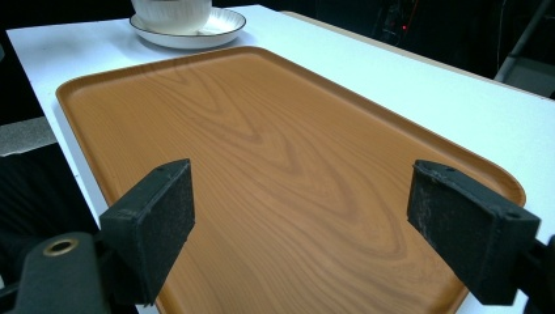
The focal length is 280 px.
Would you say the empty tray near x=275, y=162 lies more than 13 cm from where the camera is? Write 1 for yes and 0 for no.
1
For this image, determine the depth of the bowl near x=172, y=13. In centimeters, please. Tell me briefly.
It's about 38.3 cm away.
Guess how far pixel x=122, y=234 is from the lens. In centimeters, please. Tell me briefly.
It's roughly 6.3 cm from the lens.
What's the spatial distance between the bowl near x=172, y=13 and pixel x=447, y=38? In centimeters, please. Tell me briefly.
Best guess: 133.6 cm.
Checking: how far is pixel x=111, y=199 from my camera right now? In centimeters, please. Tell me briefly.
Maybe 19.2 cm.
Hey, which is nearer the camera, pixel x=347, y=301 or pixel x=447, y=38? Tell me briefly.
Pretty sure it's pixel x=347, y=301.
Which is further into the scene, pixel x=297, y=118 or pixel x=237, y=288? Tell me briefly.
My answer is pixel x=297, y=118.
From this vantage point, how far off is pixel x=491, y=182? In centimeters, please. Tell me briefly.
23.3 cm from the camera.
